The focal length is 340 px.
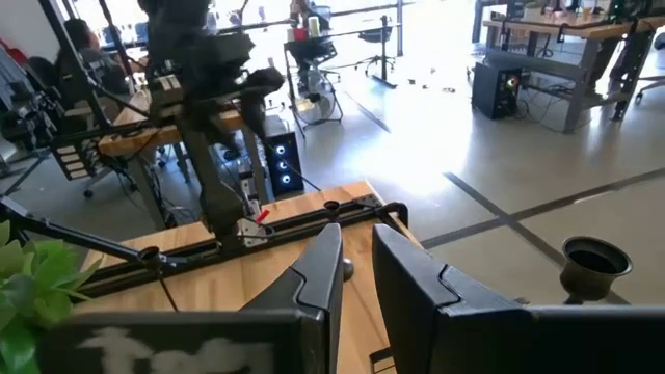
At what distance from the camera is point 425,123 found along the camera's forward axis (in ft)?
11.519

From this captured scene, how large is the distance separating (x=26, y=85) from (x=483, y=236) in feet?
8.516

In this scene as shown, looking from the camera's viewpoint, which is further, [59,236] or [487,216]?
[487,216]

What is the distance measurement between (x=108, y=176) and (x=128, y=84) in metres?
1.206

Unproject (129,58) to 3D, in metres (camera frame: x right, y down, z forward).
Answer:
(-1.461, -0.908, 2.420)

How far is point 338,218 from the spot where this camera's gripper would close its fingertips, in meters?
0.746

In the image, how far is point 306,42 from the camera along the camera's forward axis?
12.940 feet

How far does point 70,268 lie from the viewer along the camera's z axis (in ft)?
0.879

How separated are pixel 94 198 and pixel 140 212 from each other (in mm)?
618

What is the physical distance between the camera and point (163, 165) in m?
3.215

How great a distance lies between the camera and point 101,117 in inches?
64.12

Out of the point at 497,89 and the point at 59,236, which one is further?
the point at 497,89

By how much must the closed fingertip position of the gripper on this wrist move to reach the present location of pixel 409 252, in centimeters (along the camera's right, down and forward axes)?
(0.9, -0.2, -2.7)

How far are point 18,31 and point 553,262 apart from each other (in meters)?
4.810

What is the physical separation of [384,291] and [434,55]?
5.388 meters

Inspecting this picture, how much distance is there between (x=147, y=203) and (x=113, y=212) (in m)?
1.023

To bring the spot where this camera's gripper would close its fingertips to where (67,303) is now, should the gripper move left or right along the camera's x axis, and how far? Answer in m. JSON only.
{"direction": "left", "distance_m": 0.211}

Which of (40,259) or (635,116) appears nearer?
(40,259)

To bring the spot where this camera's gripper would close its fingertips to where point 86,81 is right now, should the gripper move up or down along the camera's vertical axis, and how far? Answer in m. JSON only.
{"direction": "up", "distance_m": 0.493}

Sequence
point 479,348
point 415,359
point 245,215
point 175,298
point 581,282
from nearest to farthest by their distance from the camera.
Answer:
1. point 479,348
2. point 415,359
3. point 581,282
4. point 175,298
5. point 245,215

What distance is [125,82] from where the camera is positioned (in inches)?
93.44

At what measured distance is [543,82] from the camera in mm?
3199

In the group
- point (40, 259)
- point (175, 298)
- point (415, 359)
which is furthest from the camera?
point (175, 298)

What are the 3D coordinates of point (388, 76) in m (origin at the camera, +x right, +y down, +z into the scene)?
(0.877, -1.624, 5.080)

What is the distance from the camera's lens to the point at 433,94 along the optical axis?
4343 mm

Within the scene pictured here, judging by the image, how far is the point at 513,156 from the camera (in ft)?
8.929

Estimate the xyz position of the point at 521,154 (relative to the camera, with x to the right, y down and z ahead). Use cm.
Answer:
(156.8, -24.1, 274.1)
